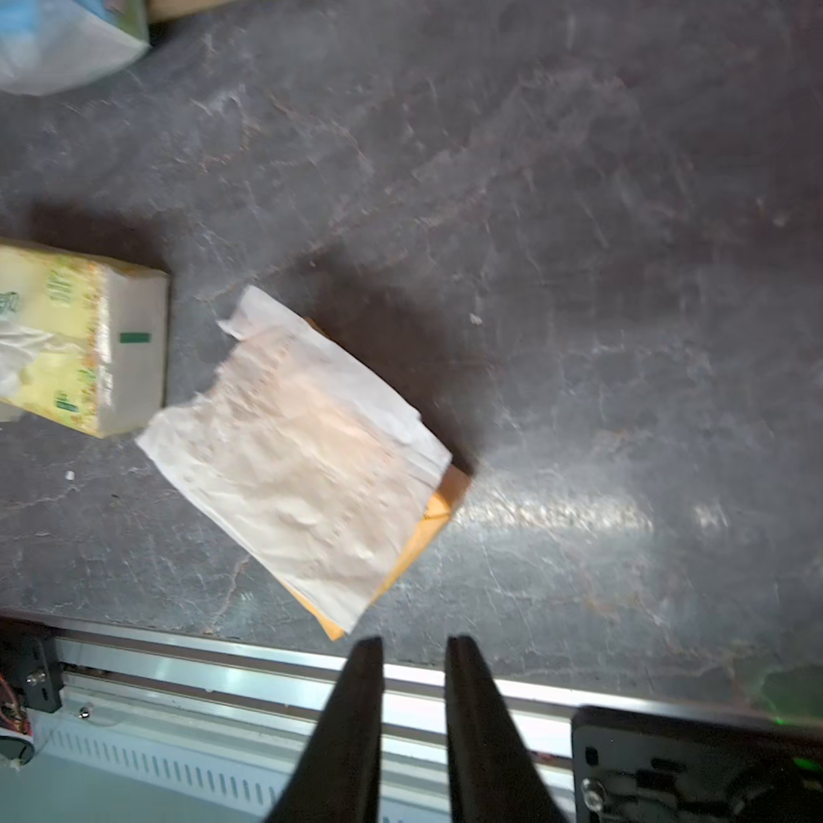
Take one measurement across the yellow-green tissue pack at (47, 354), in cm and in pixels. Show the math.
Physical size: about 9.1 cm
Edges: (37, 414), (67, 251)
Apparent size = sqrt((67 - 37)^2 + (414 - 251)^2) = 166 px
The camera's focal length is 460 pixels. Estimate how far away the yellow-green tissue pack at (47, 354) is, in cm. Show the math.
Depth = focal length * physical size / apparent size = 460 * 9.1 / 166 = 25.2 cm
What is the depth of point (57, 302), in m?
0.253
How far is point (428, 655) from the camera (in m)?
0.272
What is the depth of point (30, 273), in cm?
25.6
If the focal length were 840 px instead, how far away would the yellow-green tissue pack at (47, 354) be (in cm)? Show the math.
Depth = focal length * physical size / apparent size = 840 * 9.1 / 166 = 46.0 cm
